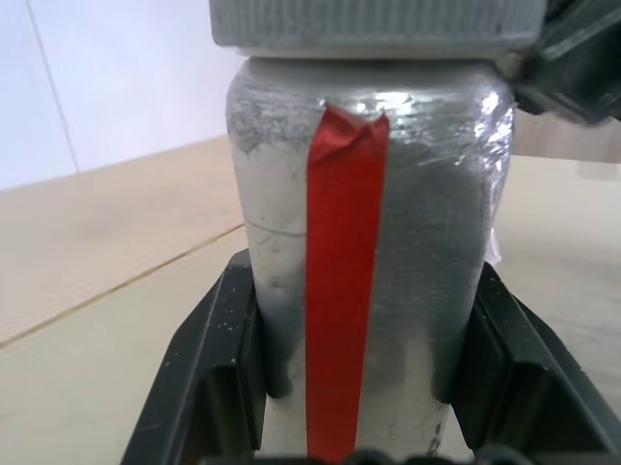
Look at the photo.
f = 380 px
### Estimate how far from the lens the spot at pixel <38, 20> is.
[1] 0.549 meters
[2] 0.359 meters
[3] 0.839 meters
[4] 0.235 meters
1

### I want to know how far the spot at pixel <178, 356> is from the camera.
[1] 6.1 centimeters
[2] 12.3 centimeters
1

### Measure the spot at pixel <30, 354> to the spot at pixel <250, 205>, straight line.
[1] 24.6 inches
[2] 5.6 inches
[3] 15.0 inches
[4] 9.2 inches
4

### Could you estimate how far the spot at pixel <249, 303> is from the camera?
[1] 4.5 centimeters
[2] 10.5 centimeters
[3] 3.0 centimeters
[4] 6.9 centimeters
4

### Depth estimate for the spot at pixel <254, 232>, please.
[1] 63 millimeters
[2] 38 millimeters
1

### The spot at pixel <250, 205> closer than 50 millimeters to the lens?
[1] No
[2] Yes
1

